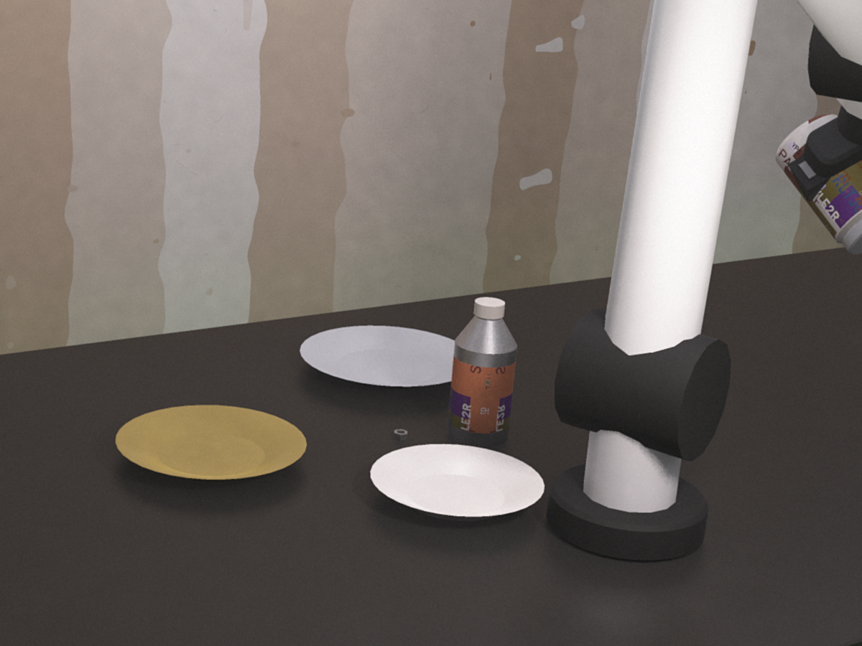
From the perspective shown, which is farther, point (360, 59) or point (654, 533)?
point (360, 59)

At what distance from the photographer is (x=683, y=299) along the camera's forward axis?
4.455 feet

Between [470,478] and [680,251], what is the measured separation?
0.325 meters

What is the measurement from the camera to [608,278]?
221.3cm

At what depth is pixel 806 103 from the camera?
252.2 cm

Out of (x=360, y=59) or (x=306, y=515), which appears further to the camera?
(x=360, y=59)

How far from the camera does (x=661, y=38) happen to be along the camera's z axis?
131.9cm

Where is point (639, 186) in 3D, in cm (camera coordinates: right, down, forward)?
(17.4, -11.4, 134.8)

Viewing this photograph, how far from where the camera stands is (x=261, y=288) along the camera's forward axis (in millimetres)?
2070

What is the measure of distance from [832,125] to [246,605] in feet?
2.617

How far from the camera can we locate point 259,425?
159.0cm

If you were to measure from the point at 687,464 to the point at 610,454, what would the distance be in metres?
0.233

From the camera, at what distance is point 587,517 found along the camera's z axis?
1397 mm

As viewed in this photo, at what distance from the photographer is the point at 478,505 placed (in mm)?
1472

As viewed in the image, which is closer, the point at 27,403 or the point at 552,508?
the point at 552,508

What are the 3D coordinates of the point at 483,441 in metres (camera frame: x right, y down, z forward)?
(0.052, 0.118, 1.611)

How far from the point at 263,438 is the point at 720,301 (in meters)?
0.811
